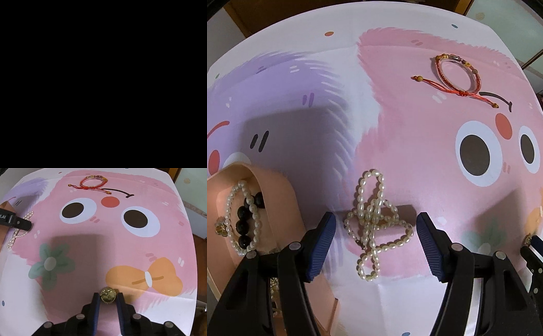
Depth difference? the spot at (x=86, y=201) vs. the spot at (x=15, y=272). 2.0 inches.
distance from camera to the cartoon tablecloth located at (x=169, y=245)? 5.9 inches.
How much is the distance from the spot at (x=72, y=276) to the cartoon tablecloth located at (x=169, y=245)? 5.9 inches.
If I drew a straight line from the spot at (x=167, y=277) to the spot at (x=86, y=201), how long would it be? 7.5 inches.
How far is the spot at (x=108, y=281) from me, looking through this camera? 5.1 inches.
